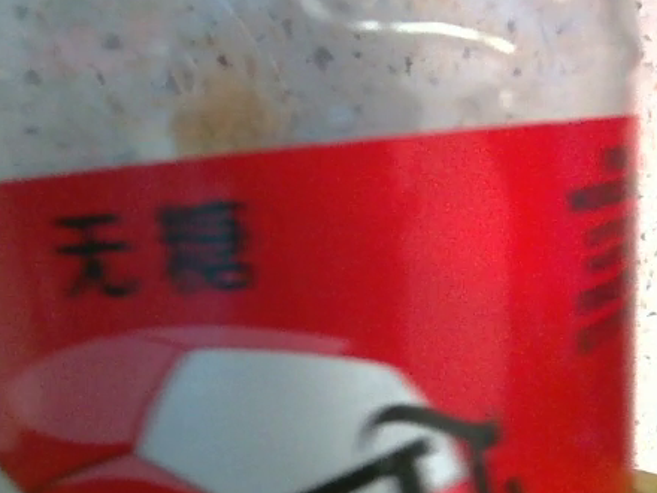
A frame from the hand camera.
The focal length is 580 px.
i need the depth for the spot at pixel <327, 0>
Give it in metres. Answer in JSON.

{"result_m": 0.104}

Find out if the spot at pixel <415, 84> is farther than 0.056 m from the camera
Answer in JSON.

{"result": true}

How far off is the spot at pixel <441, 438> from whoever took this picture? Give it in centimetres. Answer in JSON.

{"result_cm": 5.2}

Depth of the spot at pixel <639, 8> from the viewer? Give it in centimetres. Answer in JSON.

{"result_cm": 13.8}

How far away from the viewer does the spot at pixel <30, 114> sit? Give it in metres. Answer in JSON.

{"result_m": 0.085}

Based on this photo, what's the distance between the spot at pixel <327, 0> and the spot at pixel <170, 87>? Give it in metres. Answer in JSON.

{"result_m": 0.032}

